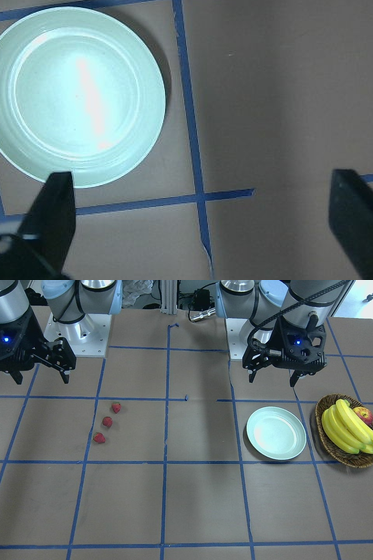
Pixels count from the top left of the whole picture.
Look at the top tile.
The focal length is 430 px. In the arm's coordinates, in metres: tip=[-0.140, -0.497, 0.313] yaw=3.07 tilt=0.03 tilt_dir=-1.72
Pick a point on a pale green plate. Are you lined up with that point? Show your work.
Pale green plate: at (73, 94)
Going straight down, the gripper lands at: (186, 62)
Error right in the image ≈ -0.125 m
Error up in the image ≈ -0.032 m
Image right, in the arm's axes = (cos(yaw), sin(yaw)) = (cos(3.07), sin(3.07)) = (-0.997, 0.072)
Image up, in the arm's axes = (-sin(yaw), cos(yaw)) = (-0.072, -0.997)
Move = error right × image right + error up × image up = -0.125 × (-0.997, 0.072) + (-0.032) × (-0.072, -0.997) = (0.127, 0.023) m
Target = tip + move = (-0.140, -0.497) + (0.127, 0.023) = (-0.013, -0.474) m
Length of the move = √(0.127² + 0.023²) = 0.129 m
Lined up (within 0.02 m)? 0.129 ≥ 0.02, so no
